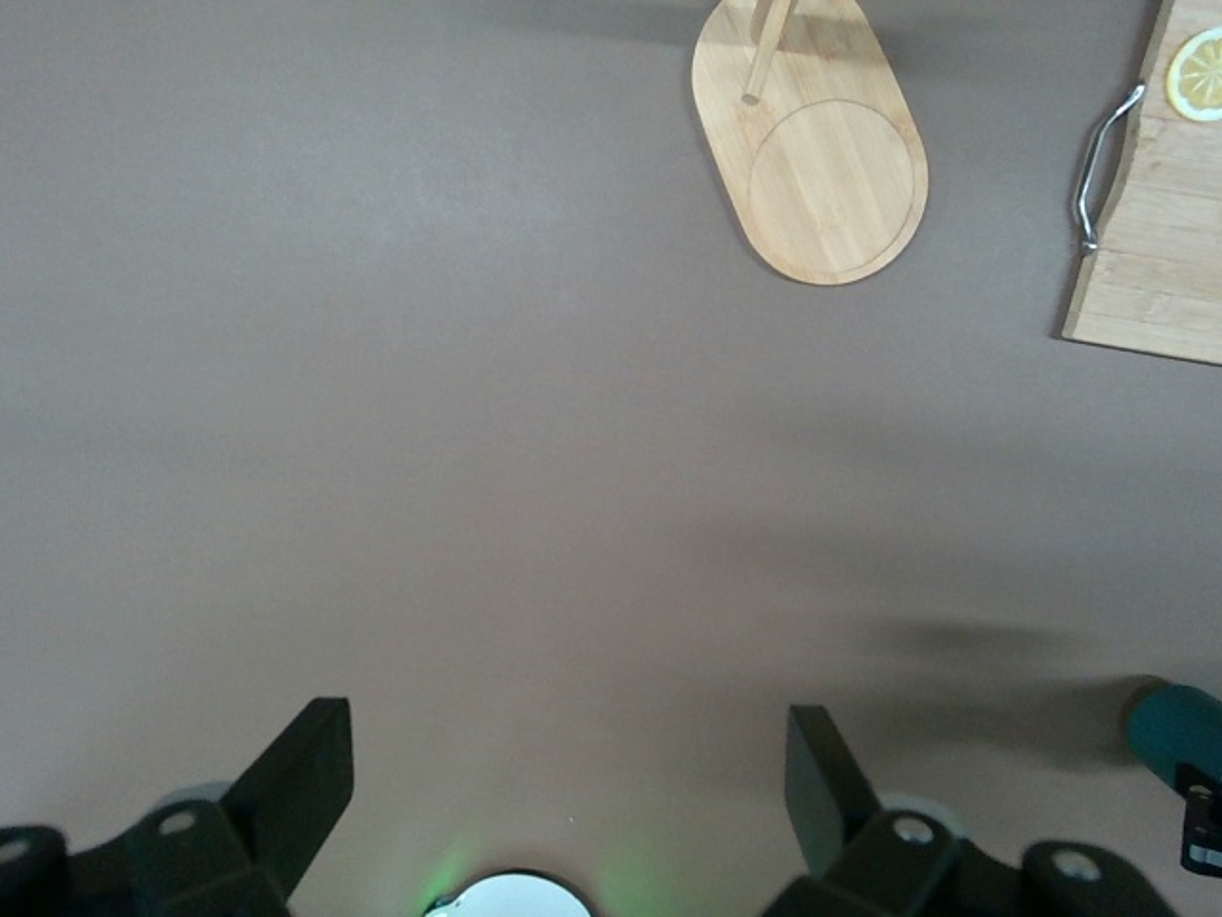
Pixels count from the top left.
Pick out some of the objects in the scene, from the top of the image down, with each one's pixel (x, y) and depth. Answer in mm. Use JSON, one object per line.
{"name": "wooden oval stand", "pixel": [816, 144], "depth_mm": 526}
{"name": "wooden tray", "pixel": [1152, 283], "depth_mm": 529}
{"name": "teal cylindrical object", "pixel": [1165, 726], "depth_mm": 576}

